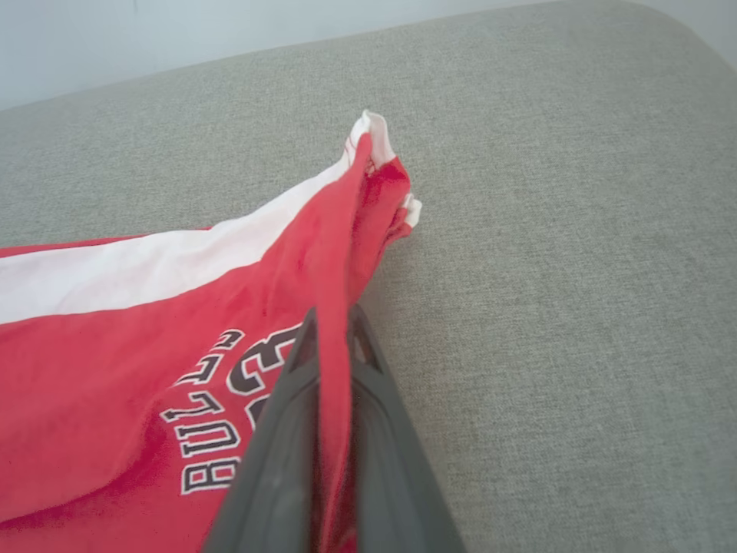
between pixel <700, 196> and pixel <3, 495> which is further from camera
Reply in plain English.
That would be pixel <700, 196>.
Is distance camera to pixel <233, 233> smaller than 9.9cm?
no
I'd like to know which is nearer the camera: pixel <651, 78> or pixel <709, 24>. Reply in plain English.
Pixel <651, 78> is the nearer one.
For this photo, is pixel <561, 296> or pixel <622, 142> closer to the camera? Reply in plain English.
That's pixel <561, 296>.
Measure pixel <233, 233> to pixel <700, 196>, straight line. [centimetres] Reply in plain English.
About 24.0cm apart.
Please compute the straight-line distance between pixel <561, 296> and pixel <3, 495>. [centimetres] Reply in plain English.
Looks like 26.2cm.
